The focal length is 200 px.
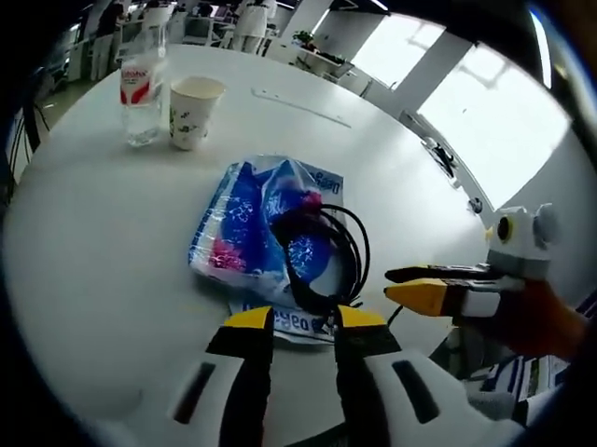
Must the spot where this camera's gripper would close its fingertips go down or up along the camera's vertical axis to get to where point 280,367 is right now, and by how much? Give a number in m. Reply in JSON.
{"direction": "down", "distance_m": 0.070}

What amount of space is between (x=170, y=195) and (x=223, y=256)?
9.5 centimetres

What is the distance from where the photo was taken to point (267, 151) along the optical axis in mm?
271

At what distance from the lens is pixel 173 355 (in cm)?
9.6

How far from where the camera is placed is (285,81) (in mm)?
530

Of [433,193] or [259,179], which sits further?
[433,193]

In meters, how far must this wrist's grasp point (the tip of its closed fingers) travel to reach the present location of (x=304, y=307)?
0.04

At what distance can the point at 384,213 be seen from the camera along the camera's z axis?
325mm

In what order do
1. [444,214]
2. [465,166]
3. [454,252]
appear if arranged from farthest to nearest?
[465,166], [444,214], [454,252]

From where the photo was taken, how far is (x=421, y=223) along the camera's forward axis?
0.39 metres

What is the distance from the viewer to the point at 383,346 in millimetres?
63

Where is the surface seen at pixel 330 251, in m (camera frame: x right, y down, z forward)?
(0.028, 0.032, 0.207)

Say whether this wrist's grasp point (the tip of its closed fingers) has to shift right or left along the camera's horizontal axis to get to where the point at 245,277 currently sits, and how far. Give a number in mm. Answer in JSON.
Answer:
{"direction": "left", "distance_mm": 37}

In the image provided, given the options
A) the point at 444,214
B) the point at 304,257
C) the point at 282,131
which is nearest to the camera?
the point at 304,257

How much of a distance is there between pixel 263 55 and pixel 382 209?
299.3 cm

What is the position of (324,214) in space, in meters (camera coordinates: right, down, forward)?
(0.022, -0.008, 0.218)

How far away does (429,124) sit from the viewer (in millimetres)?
2001

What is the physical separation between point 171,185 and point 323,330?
20.5cm

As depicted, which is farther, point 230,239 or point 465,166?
point 465,166

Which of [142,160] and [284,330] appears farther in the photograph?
[142,160]

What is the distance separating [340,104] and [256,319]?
73.3 cm

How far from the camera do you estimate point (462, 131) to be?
1.67 metres

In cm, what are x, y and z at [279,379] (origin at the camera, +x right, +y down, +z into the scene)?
(-2.1, 13.0, 12.3)

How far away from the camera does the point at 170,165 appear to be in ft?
0.59

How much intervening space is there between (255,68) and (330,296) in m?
0.71

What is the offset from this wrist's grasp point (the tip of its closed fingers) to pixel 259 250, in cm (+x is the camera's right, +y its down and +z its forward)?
(-3.1, -3.0, 1.8)

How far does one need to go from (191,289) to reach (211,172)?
0.436ft
